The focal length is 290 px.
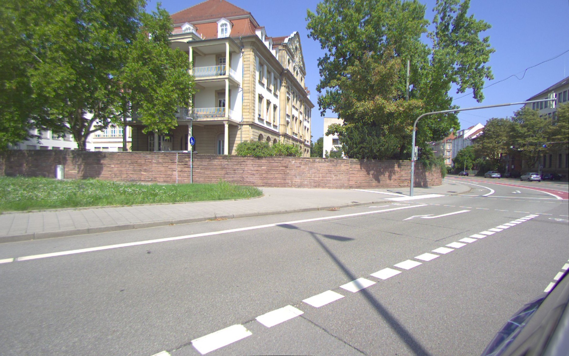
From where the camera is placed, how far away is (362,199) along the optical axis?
14.9m

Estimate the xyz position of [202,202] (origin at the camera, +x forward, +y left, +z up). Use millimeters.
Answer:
(11759, 3109, -1071)

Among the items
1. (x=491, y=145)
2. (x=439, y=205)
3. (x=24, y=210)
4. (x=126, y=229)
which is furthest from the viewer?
(x=491, y=145)

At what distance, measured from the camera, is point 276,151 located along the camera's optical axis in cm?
2174

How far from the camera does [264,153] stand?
70.0 feet

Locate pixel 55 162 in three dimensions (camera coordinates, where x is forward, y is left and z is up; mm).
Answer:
(24597, 18848, 982)

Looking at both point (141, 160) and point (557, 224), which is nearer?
point (557, 224)

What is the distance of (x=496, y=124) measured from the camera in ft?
257

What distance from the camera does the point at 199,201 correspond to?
39.0 feet

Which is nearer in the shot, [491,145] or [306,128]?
[306,128]

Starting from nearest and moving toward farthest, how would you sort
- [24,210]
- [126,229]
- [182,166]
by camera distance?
[126,229]
[24,210]
[182,166]

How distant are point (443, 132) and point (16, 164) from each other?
4800 cm

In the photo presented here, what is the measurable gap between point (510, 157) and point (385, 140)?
254ft

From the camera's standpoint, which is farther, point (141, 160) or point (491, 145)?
point (491, 145)

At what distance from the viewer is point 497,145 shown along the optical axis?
75.7 metres

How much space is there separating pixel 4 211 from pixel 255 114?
2751 cm

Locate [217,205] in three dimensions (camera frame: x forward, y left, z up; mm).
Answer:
(11137, 2392, -1126)

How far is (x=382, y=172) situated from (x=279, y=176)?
8919 millimetres

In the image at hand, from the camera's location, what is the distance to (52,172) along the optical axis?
81.2ft

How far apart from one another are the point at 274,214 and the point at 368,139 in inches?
550

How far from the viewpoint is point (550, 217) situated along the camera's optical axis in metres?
10.0

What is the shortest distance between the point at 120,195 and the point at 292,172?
1301 cm

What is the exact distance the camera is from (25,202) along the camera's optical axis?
29.7ft
